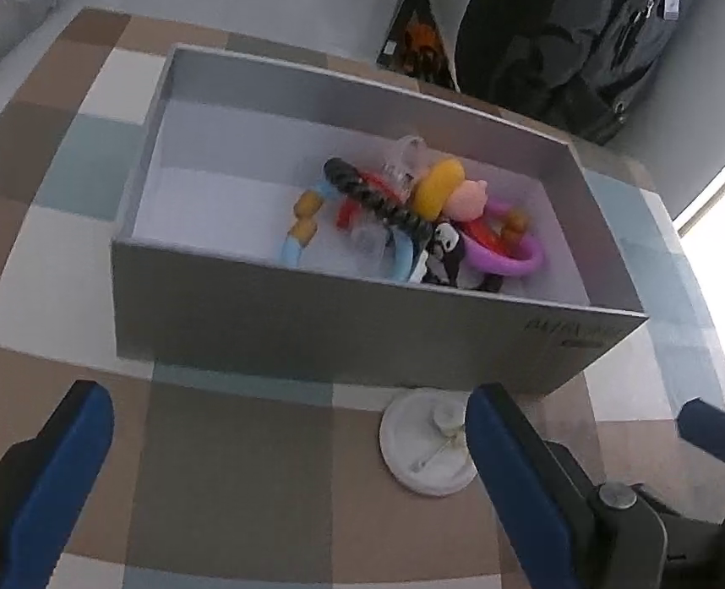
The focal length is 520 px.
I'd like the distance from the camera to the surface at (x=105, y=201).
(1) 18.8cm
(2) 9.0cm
1

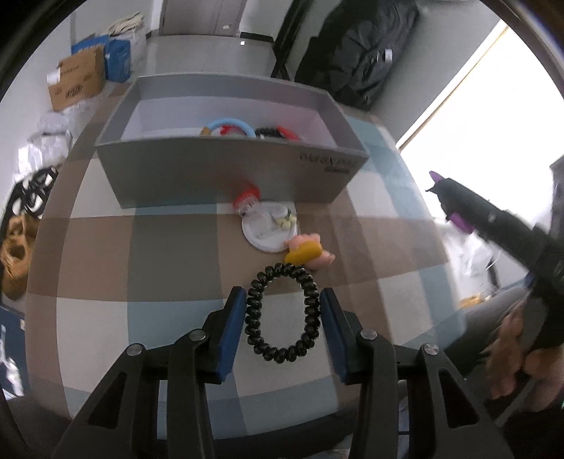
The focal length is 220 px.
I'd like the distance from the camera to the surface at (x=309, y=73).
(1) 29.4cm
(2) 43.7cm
2

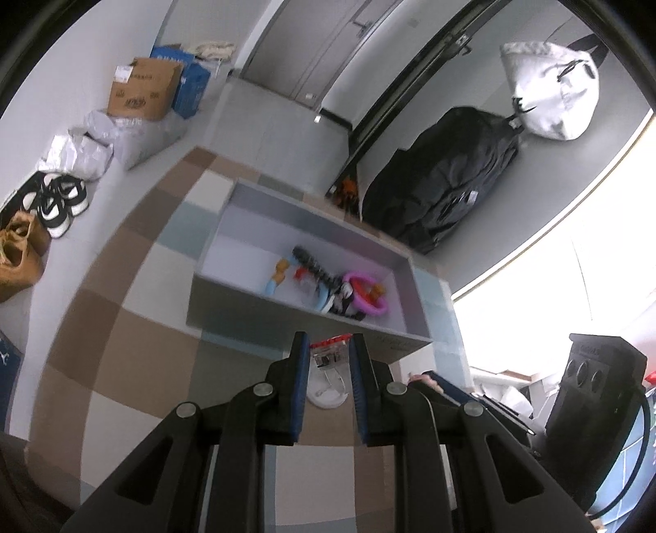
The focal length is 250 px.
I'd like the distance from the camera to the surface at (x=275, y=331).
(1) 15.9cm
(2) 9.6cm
1

